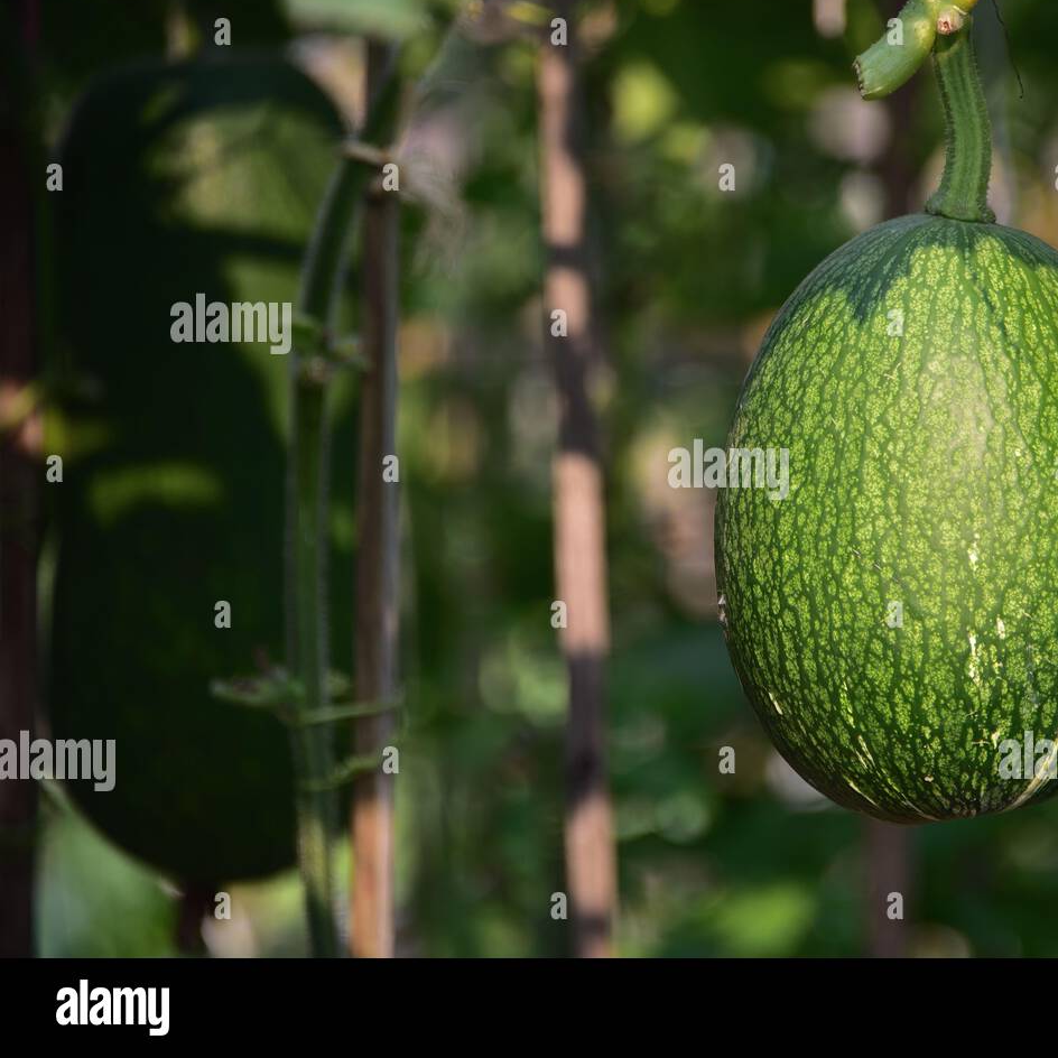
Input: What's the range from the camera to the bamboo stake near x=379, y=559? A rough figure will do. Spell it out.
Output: one thousand eighty-seven millimetres
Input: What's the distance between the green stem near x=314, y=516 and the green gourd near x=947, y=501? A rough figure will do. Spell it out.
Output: two hundred ninety-seven millimetres
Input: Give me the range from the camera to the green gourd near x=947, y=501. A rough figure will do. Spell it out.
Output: nine hundred one millimetres
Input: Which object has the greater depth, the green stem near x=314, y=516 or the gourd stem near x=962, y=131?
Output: the green stem
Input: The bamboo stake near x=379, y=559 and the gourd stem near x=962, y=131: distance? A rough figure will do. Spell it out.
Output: three hundred thirty-two millimetres
